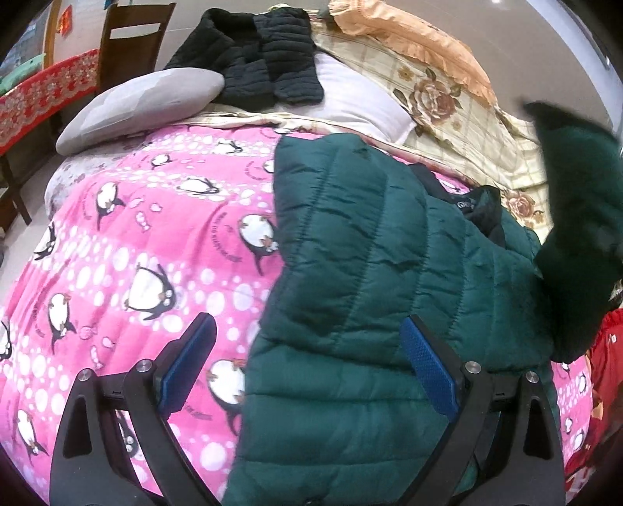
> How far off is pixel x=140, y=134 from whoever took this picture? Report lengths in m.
I'd estimate 0.370 m.
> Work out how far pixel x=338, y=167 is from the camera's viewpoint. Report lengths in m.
0.182 m.
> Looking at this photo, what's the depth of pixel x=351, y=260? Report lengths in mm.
Pixel x=351, y=260 sits about 167 mm away.
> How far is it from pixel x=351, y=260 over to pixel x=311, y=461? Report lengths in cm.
Straight line: 14.1 cm.
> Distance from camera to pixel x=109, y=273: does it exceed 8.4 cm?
yes
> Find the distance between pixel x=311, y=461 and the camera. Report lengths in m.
Maybe 0.109 m.
